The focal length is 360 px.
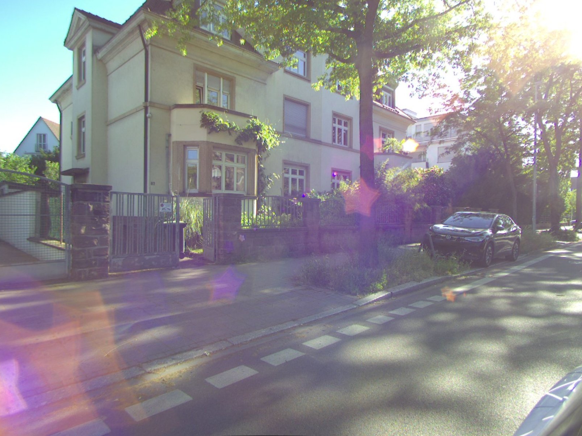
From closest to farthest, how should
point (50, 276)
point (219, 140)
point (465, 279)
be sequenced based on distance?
point (50, 276) < point (465, 279) < point (219, 140)

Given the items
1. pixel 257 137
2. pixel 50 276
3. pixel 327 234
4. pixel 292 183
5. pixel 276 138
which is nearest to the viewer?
pixel 50 276

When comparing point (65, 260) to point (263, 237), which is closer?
point (65, 260)

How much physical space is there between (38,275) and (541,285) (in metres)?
10.3

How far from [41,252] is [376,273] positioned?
27.4 feet

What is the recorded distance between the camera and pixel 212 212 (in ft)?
31.1

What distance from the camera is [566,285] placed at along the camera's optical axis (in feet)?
27.1

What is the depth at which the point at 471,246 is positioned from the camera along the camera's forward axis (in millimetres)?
10987

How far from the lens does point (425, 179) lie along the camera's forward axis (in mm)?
24590

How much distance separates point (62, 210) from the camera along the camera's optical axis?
816cm

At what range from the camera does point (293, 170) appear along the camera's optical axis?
20.3m

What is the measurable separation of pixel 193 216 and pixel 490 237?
9346 mm

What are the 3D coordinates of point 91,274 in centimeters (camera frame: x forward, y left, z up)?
(684, 390, -106)

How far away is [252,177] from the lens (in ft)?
48.7

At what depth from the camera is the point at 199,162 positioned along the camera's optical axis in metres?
13.2

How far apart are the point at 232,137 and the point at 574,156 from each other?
3782cm

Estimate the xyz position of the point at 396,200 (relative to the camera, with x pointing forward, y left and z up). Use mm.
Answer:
(17444, -4955, 823)

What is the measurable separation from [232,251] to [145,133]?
6.38 meters

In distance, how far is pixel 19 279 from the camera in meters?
6.15

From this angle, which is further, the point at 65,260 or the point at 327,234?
the point at 327,234

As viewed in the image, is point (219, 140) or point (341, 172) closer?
point (219, 140)

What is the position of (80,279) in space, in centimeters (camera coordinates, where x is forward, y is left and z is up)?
(668, 402, -115)

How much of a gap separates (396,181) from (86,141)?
16601 millimetres
